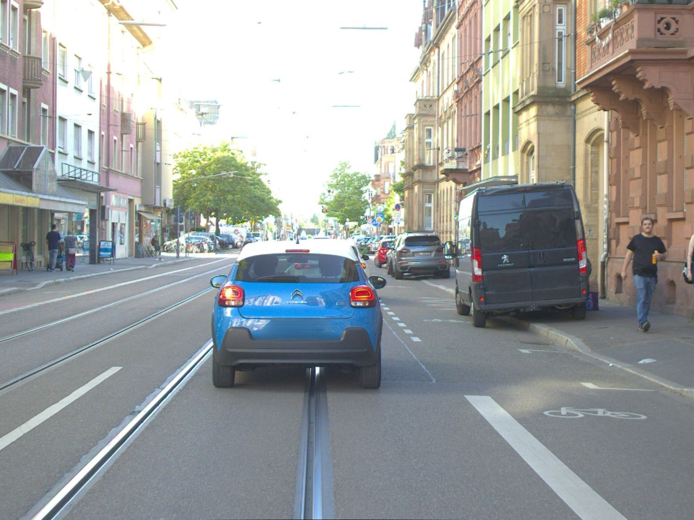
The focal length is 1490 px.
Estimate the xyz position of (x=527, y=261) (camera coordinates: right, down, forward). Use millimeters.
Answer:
(3151, 18, 26038)

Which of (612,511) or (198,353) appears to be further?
(198,353)

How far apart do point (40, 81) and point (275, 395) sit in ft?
148

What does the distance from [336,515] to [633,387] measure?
8375 millimetres

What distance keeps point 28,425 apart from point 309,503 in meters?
3.99

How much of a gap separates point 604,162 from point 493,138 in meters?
24.8

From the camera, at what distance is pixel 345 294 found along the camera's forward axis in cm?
1416

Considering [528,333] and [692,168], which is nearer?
[528,333]

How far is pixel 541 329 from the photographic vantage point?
86.8 ft

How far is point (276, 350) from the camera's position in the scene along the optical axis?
14.0 m

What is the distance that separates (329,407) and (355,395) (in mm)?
630

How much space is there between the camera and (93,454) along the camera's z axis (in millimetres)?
10355

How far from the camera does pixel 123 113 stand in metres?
79.7

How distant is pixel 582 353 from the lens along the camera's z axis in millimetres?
21098

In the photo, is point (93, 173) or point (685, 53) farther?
point (93, 173)

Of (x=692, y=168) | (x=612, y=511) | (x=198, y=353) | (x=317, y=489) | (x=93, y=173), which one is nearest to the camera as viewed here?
(x=612, y=511)

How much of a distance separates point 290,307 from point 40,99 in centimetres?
4636

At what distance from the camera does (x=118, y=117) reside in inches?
3083

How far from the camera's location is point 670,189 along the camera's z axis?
98.0 feet

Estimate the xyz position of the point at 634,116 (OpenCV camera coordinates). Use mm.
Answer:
(5840, -2897, 30300)

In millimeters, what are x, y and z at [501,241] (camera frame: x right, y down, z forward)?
(2704, -328, 26073)

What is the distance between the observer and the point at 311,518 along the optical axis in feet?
26.8

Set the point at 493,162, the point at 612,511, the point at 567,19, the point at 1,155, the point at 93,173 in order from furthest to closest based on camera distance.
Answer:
the point at 93,173, the point at 493,162, the point at 1,155, the point at 567,19, the point at 612,511
